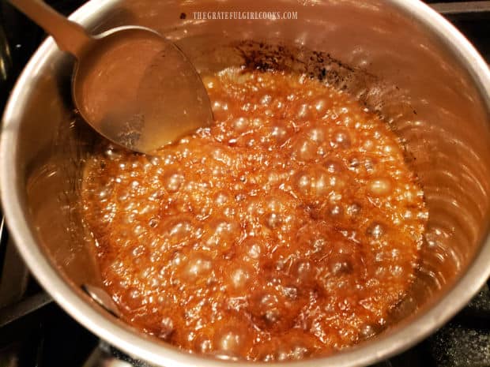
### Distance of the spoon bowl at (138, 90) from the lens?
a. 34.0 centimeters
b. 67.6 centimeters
a

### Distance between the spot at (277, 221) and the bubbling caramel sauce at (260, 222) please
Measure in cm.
0.8 centimeters

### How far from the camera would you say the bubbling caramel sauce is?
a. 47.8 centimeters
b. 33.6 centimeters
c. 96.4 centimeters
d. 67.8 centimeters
b

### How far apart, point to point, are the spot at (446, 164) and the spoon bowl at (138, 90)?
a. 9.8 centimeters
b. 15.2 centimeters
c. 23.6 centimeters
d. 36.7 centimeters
b

